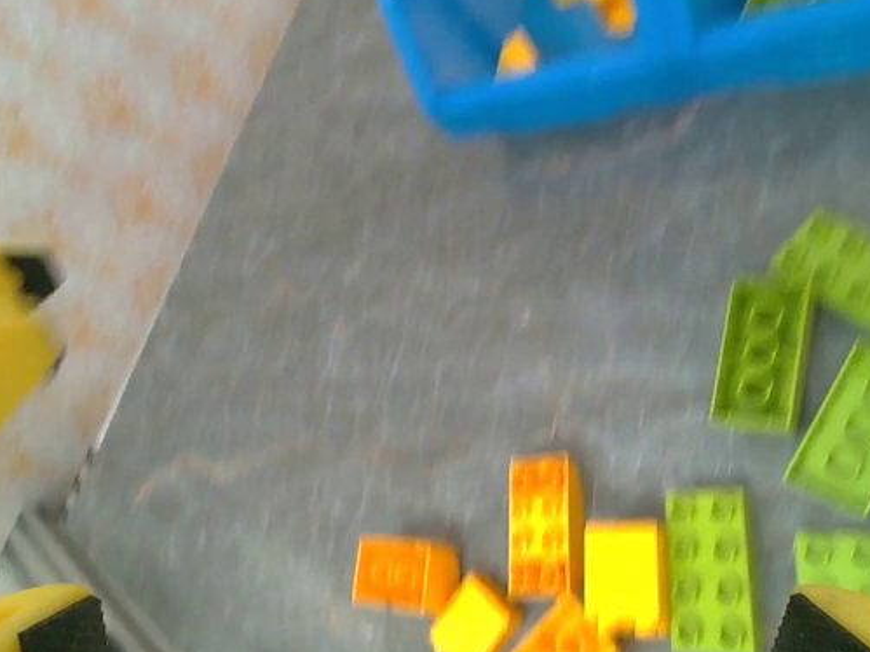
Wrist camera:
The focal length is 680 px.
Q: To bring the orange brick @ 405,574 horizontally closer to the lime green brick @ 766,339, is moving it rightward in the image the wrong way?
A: no
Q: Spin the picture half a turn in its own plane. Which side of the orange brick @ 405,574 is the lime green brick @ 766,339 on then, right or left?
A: left
